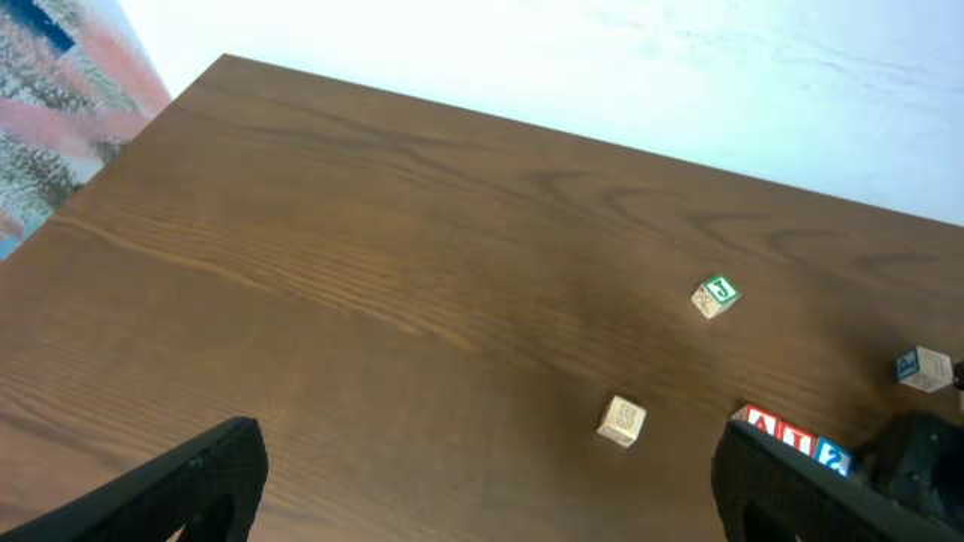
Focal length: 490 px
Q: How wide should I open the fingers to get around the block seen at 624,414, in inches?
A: About 1.2 inches.
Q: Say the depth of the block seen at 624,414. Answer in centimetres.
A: It's 42.8 centimetres away.
